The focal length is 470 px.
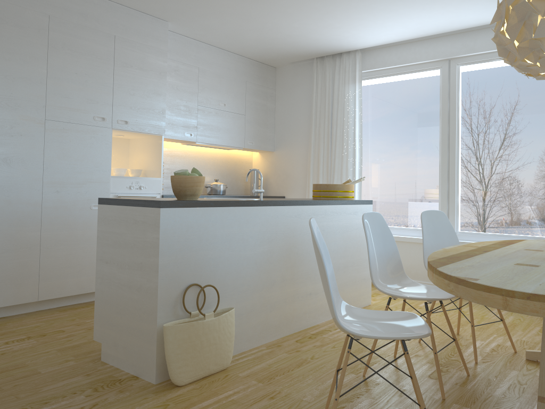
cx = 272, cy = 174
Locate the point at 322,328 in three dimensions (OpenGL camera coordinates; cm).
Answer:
(37, -114, -350)

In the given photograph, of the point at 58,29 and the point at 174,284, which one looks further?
the point at 58,29

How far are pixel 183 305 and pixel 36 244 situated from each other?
5.99 feet

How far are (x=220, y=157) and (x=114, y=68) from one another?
7.05 ft

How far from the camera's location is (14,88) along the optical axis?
3.62 meters

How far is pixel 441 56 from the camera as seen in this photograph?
5023mm

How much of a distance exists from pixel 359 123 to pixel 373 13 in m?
1.46

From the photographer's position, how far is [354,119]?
5607mm

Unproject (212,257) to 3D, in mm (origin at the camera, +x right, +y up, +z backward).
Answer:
(-351, -484, -2758)

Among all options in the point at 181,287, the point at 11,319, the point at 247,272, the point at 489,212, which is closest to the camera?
the point at 181,287

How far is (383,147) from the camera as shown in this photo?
550cm

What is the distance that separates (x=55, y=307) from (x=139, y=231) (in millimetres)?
1920

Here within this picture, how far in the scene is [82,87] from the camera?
405cm

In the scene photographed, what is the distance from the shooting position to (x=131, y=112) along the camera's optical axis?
14.5 ft

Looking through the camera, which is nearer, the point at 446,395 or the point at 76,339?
the point at 446,395

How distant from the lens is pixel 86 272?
13.3 ft

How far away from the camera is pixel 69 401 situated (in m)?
2.22

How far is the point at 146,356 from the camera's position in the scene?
98.2 inches

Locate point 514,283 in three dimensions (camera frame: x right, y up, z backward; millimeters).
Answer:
(795, -356, -1549)

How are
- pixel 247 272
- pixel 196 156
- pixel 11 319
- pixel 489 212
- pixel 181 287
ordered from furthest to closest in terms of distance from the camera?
pixel 196 156, pixel 489 212, pixel 11 319, pixel 247 272, pixel 181 287

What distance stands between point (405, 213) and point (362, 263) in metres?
1.36

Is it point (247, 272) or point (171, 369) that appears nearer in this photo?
point (171, 369)

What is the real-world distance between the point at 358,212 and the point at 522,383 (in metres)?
1.86
